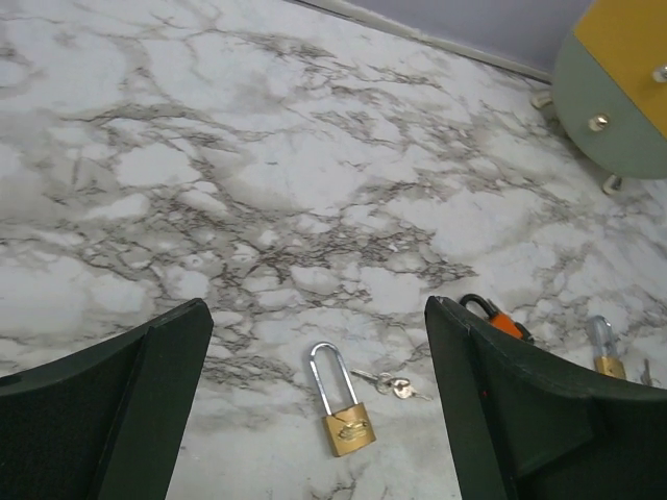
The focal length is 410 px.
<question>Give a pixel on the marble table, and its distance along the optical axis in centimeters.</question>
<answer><260, 176>, 33.6 cm</answer>
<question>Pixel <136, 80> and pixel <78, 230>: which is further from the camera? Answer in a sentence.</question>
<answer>Pixel <136, 80> is more distant.</answer>
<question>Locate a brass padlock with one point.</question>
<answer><343, 410></answer>
